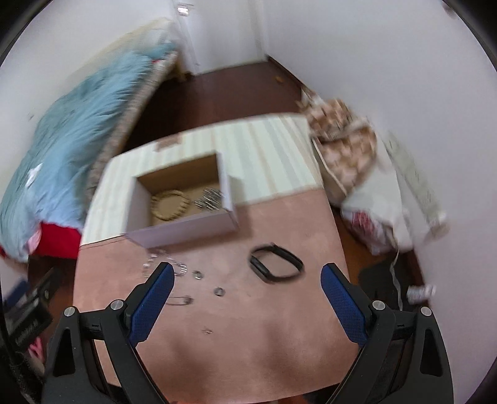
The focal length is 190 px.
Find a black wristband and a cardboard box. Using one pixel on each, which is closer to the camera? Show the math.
Black wristband: pixel (257, 267), depth ≈ 26.5 cm
Cardboard box: pixel (190, 177), depth ≈ 34.8 cm
Depths: 26.5 < 34.8
Closer to the camera: black wristband
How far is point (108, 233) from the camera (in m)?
0.348
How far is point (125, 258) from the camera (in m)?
0.312
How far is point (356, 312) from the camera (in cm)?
6.4
